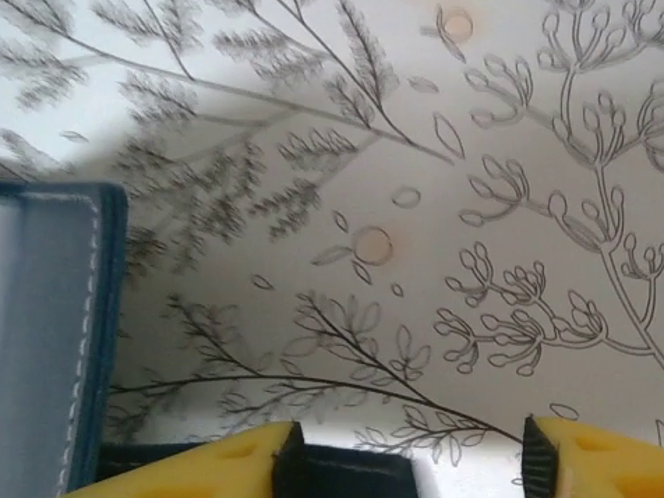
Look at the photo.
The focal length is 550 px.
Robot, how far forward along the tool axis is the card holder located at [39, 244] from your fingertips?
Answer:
About 3.4 centimetres.
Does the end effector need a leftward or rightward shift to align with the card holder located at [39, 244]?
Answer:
left
